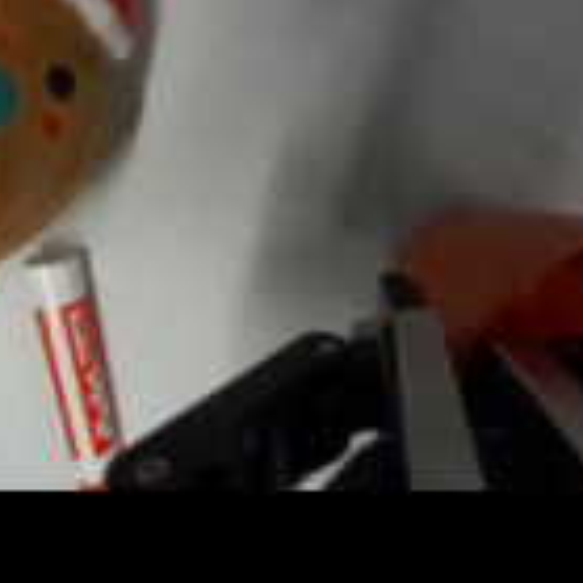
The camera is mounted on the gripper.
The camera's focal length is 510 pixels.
**Question:** distance from pixel <287, 115> to pixel <161, 329>?
(A) 5.7 cm
(B) 9.3 cm
(C) 15.1 cm
(D) 24.6 cm
**Answer:** (B)

**Question:** Distance of pixel <543, 140> relative to pixel <547, 375>?
(A) 48.8 cm
(B) 22.6 cm
(C) 105.5 cm
(D) 10.4 cm
**Answer:** (D)

**Question:** I want to know how far pixel <484, 140> is from the camera.
(A) 48.8 cm
(B) 84.0 cm
(C) 28.3 cm
(D) 16.4 cm
**Answer:** (D)

**Question:** Looking at this photo, what's the depth of pixel <543, 140>?
(A) 7.8 cm
(B) 16.3 cm
**Answer:** (B)

**Question:** what's the gap in depth from pixel <547, 375> to pixel <65, 220>
(A) 16.9 cm
(B) 8.9 cm
**Answer:** (B)

**Question:** Depth of pixel <18, 60> from the viewer?
(A) 1.7 cm
(B) 3.1 cm
(C) 5.9 cm
(D) 11.2 cm
**Answer:** (D)

**Question:** closer one? pixel <161, 329> / pixel <287, 115>
(A) pixel <287, 115>
(B) pixel <161, 329>
**Answer:** (A)

**Question:** What's the as-the-crow-flies distance from pixel <18, 60> to pixel <484, 140>?
(A) 25.2 cm
(B) 13.7 cm
(C) 85.5 cm
(D) 46.5 cm
**Answer:** (B)

